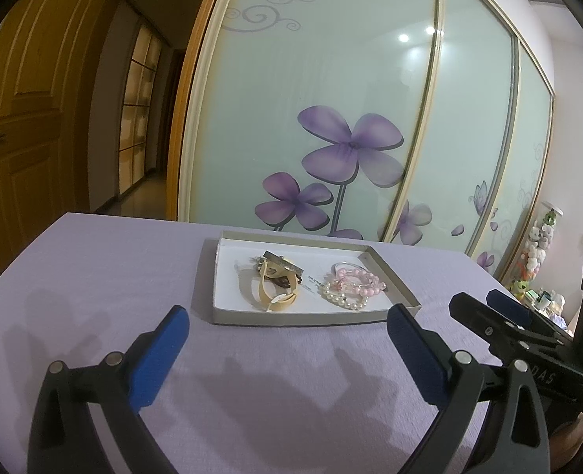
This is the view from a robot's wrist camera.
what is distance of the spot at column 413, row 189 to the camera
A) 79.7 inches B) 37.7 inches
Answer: B) 37.7 inches
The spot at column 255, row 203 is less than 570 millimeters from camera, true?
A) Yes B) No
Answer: B) No
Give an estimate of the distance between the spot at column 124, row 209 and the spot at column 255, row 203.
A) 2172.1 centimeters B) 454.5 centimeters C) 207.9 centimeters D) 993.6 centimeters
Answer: C) 207.9 centimeters
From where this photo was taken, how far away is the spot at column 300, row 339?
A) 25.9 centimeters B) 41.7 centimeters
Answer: A) 25.9 centimeters
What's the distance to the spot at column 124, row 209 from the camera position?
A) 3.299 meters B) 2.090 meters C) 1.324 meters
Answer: B) 2.090 meters
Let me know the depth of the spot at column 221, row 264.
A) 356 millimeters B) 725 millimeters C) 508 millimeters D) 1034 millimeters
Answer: A) 356 millimeters
